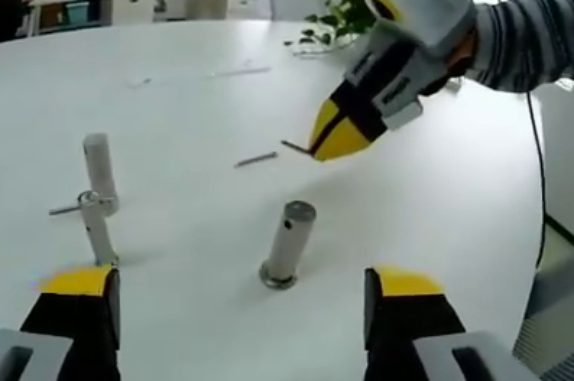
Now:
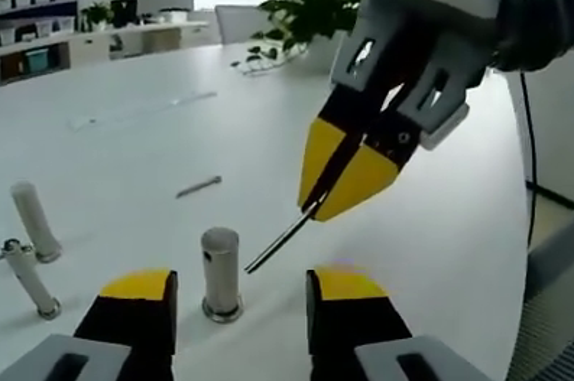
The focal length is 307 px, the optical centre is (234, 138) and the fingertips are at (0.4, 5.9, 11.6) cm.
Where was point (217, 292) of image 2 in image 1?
[281, 259]
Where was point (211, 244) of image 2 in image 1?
[294, 214]
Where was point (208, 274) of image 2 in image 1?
[279, 241]
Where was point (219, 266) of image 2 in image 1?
[293, 235]
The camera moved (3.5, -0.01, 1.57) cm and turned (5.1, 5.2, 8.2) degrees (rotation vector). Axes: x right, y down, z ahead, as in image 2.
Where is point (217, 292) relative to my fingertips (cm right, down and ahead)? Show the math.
Same point in image 1: (281, 259)
Lens distortion: too large to triangulate
Depth ~ 15.8 cm
Right of the camera ~ -0.9 cm
Down from the camera ~ 8.7 cm
From the fingertips = (right, down, depth) - fingertips = (-0.9, 8.7, 15.8) - (0.4, 5.9, 11.6) = (-1.3, 2.8, 4.2) cm
Between the fingers? no
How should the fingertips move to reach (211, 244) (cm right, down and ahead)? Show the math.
Same point in image 1: (294, 214)
Lens distortion: small
With the camera's turn undone = (294, 214) rotated by (-5.1, -5.2, -8.2) degrees = (279, 235)
Shift in x = 279 - 211 = 68 px
Pixels from centre = 279 - 234 = 45 px
Depth = (focal length * move right - pixels from centre * move ahead) / shift = (307 * 3.5 - 45 * 1.57) / 68 = (1074.5 - 70.65) / 68 = 1003.85 / 68 = 14.8 cm
Right of the camera ~ -1.1 cm
Down from the camera ~ 5.3 cm
From the fingertips = (right, down, depth) - fingertips = (-1.1, 5.3, 14.8) - (0.4, 5.9, 11.6) = (-1.5, -0.6, 3.2) cm
Between the fingers? no
